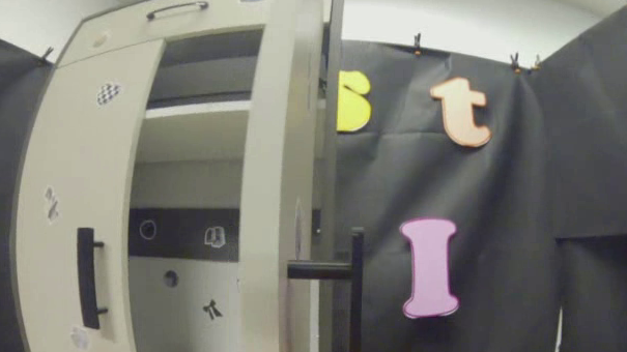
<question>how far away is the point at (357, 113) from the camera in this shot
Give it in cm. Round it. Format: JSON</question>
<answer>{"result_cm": 100}</answer>
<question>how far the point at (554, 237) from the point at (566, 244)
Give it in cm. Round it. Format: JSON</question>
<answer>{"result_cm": 6}</answer>
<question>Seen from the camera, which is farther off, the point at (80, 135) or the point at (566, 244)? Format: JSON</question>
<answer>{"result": "point at (566, 244)"}</answer>
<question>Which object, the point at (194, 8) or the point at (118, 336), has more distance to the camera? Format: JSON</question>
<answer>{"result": "point at (194, 8)"}</answer>
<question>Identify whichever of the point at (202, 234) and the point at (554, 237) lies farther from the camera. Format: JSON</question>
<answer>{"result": "point at (554, 237)"}</answer>
